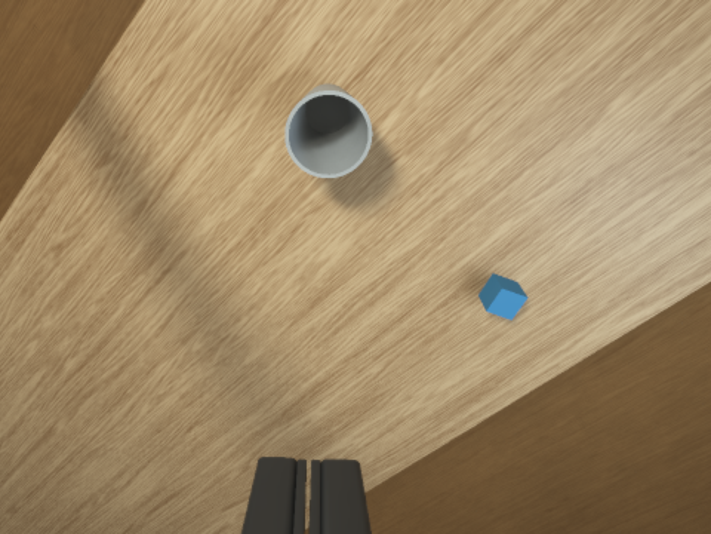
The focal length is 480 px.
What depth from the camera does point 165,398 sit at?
24.03 inches

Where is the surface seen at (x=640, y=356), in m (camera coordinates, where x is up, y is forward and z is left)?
(-0.261, 1.476, -0.822)

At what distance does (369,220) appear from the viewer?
1.640ft

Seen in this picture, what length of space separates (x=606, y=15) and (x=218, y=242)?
16.04 inches

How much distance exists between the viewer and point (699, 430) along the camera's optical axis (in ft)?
5.410

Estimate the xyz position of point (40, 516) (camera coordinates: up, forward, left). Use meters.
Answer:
(-0.404, 0.727, 0.509)

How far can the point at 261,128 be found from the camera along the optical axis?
44.5cm

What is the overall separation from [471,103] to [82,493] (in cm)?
76.9

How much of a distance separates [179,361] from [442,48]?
0.454 m

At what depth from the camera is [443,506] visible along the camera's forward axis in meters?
1.803

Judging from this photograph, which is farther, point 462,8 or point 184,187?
point 184,187

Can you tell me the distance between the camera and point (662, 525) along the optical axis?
1.908 metres

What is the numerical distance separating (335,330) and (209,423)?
0.234m

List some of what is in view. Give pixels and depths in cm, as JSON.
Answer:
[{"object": "cup", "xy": [328, 132], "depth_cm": 44.8}, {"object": "cube", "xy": [502, 297], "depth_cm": 52.0}]

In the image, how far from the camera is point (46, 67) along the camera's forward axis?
0.973m

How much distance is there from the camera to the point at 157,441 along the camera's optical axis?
651 mm
